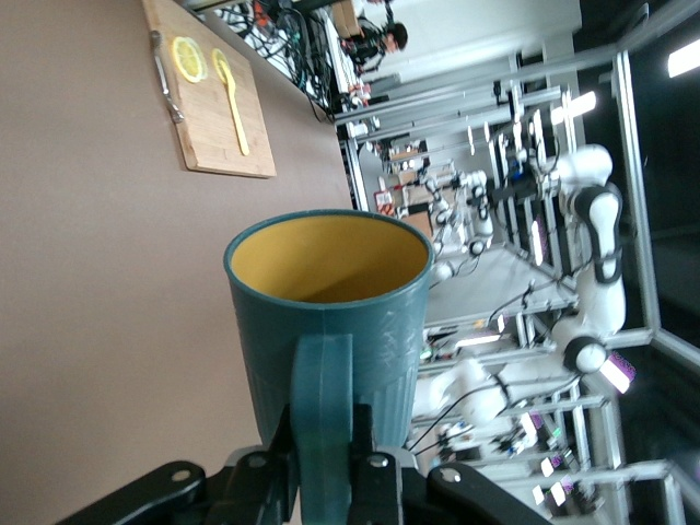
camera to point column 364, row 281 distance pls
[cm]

19.6 centimeters

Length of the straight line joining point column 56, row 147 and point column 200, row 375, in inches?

11.4 inches

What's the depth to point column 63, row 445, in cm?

32.2 centimeters

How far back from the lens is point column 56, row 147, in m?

0.368 meters

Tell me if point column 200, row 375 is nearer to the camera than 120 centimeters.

yes

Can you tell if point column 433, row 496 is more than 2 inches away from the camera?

yes

